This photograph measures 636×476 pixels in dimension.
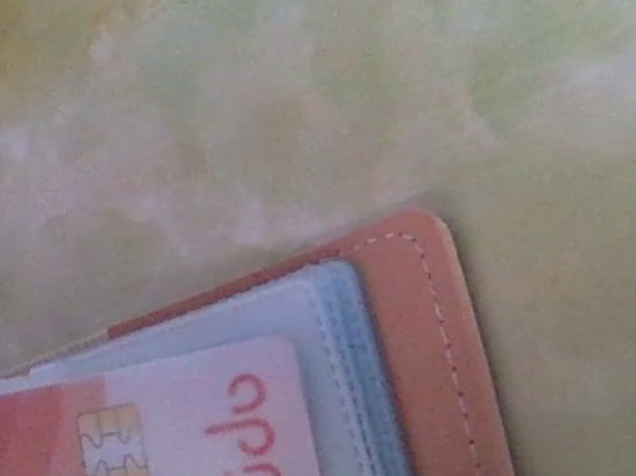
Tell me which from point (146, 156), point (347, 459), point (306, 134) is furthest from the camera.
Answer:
point (146, 156)

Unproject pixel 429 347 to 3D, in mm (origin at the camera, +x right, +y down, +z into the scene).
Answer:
(14, 13, 94)

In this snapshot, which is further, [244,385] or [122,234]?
[122,234]

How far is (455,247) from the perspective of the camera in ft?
0.319

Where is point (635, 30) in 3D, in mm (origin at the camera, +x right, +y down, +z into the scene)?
(35, -23, 85)

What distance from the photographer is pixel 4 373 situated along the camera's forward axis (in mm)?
164

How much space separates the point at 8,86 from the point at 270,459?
0.365 feet

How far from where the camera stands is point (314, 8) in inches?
4.53

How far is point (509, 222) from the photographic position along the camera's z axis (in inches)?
3.66

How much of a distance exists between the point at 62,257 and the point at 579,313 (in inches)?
4.02

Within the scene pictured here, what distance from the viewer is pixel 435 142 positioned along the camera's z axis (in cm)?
10.1

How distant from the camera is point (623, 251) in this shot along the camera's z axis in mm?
84

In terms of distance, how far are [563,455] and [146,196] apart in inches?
3.27

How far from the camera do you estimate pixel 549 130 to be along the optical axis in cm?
9.1

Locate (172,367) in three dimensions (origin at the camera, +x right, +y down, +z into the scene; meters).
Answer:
(-0.018, 0.016, 0.095)

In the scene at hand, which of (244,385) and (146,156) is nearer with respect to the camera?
(244,385)

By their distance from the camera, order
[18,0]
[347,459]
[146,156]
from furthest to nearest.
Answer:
[18,0] > [146,156] > [347,459]

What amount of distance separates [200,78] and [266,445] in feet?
0.212

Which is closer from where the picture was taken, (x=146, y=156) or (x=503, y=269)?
(x=503, y=269)

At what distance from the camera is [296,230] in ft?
0.376

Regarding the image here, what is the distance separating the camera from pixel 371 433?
9.0cm

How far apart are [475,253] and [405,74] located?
0.085 feet

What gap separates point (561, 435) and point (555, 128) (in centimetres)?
3.6
